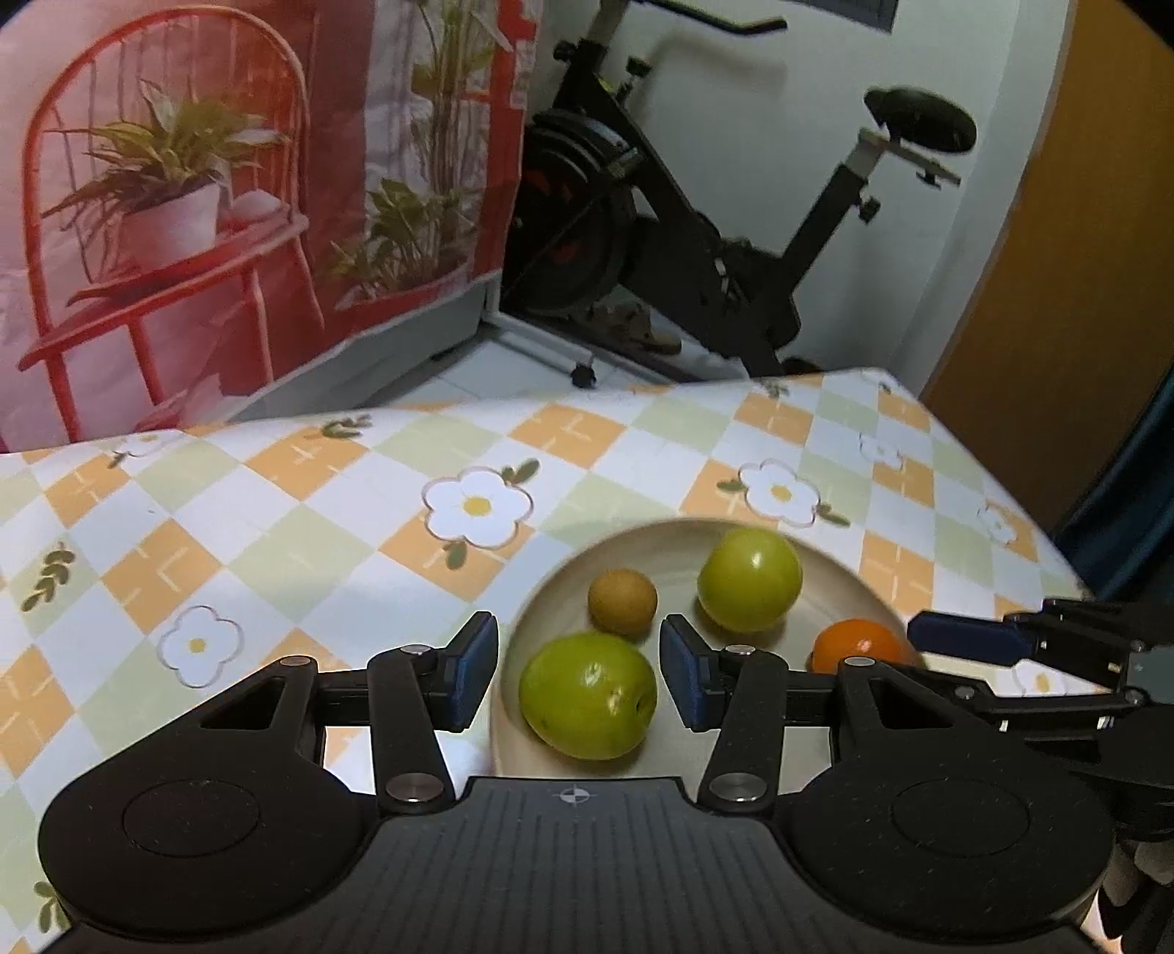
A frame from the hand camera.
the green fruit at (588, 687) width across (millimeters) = 48
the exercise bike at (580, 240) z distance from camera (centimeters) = 112.5
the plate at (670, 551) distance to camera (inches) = 10.0
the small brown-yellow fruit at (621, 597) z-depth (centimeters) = 21.8
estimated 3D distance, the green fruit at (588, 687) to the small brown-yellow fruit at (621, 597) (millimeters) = 51
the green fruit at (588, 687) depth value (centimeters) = 17.5
